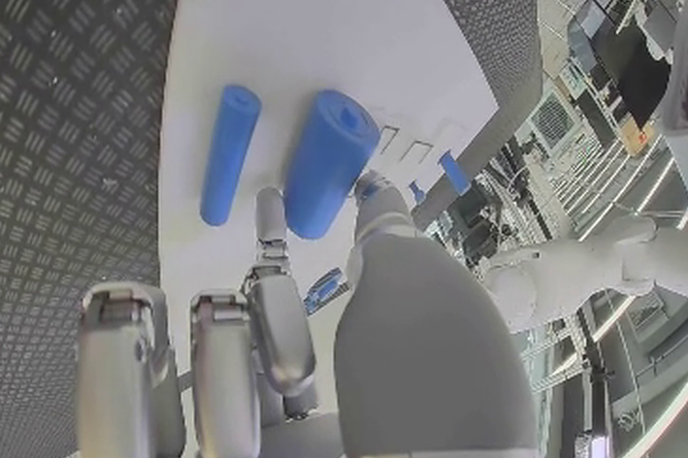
depth at the thin blue rod	9 centimeters
true distance the thin blue rod to the thick blue cylinder	4 centimeters
the thick blue cylinder depth from viewpoint	11 centimeters
